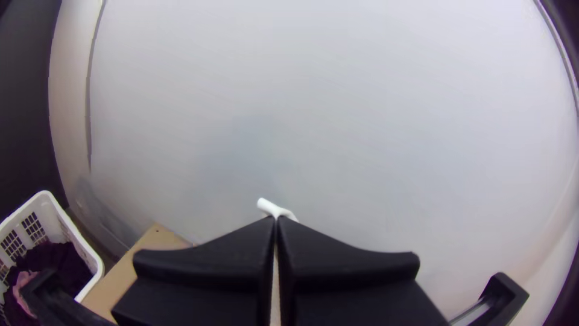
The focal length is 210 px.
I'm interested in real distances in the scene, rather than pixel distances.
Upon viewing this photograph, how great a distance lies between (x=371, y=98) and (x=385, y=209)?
22.5 cm

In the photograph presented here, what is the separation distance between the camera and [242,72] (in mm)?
331

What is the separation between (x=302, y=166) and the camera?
1.251 feet

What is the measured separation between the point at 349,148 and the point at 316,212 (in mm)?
152

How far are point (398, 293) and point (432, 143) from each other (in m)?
0.375

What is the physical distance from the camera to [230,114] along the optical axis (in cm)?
36.9

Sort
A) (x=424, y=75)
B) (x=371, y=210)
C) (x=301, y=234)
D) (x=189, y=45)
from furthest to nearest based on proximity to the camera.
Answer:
(x=371, y=210)
(x=189, y=45)
(x=424, y=75)
(x=301, y=234)

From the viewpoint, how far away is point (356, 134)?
334 mm

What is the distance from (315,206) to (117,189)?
0.628m

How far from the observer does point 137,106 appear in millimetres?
410

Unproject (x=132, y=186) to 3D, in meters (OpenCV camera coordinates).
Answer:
(-0.430, 0.058, 0.521)

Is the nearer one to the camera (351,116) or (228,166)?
(351,116)

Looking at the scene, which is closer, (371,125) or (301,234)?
(301,234)

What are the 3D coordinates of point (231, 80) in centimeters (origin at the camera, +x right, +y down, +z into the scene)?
(-7.6, -15.3, 34.1)

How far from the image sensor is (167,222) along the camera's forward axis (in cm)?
53.7

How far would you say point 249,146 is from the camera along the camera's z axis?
0.388m

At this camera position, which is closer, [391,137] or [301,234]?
[301,234]

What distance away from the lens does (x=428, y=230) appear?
0.375 metres

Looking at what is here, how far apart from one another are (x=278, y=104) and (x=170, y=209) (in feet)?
1.329

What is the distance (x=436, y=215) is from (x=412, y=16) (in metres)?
0.404

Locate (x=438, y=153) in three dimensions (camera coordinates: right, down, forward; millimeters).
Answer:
(306, -26, 302)

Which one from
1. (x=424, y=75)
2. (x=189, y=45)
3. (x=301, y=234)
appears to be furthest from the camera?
(x=189, y=45)

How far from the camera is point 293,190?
40.8cm
